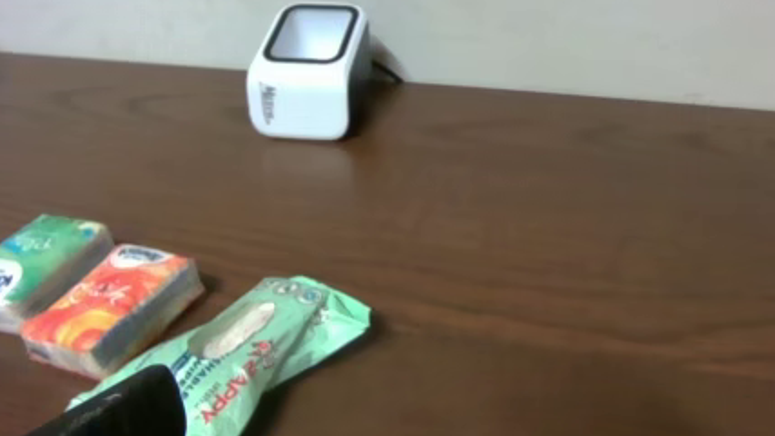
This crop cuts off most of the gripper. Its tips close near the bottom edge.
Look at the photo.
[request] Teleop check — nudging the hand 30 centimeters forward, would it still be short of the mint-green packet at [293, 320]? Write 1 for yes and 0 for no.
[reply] 0
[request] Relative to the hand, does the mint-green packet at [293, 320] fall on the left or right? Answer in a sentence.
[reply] That's left.
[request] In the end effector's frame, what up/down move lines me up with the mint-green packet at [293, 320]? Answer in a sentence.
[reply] You'd move 10.5 centimeters down.
